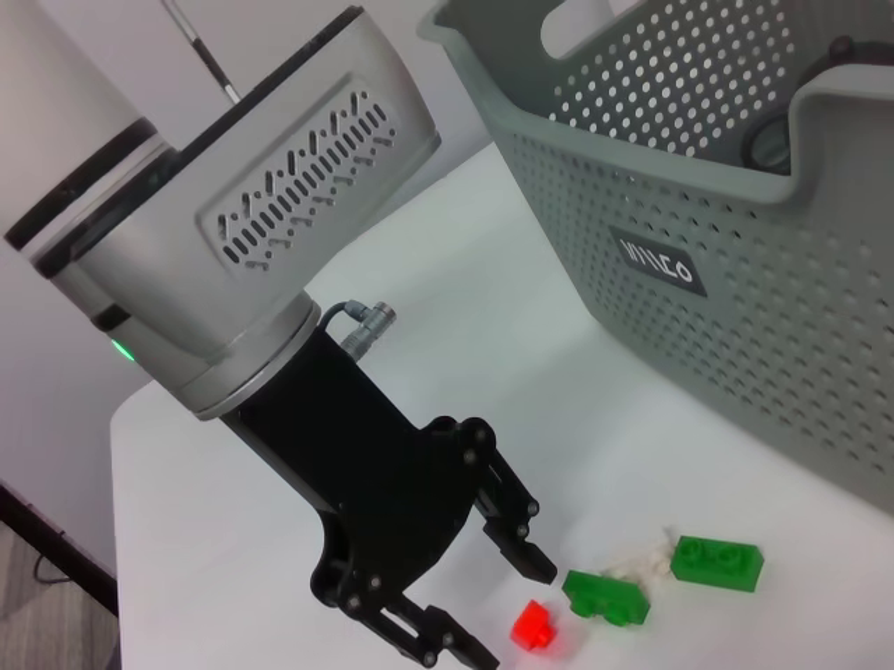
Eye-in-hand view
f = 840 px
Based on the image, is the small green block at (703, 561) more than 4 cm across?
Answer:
No.
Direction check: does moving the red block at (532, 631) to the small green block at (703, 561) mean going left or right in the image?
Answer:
Right.
